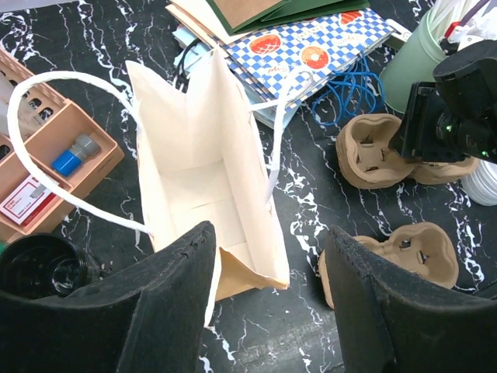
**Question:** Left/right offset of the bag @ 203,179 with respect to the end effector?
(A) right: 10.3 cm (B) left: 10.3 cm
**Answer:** B

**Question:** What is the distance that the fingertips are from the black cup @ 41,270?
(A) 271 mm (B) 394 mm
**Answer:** B

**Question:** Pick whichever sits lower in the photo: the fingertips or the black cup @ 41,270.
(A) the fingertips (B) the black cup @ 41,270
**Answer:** B

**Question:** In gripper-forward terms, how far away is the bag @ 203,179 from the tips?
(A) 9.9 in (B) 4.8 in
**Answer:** A

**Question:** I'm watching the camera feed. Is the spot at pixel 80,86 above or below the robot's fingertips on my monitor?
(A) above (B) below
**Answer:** A

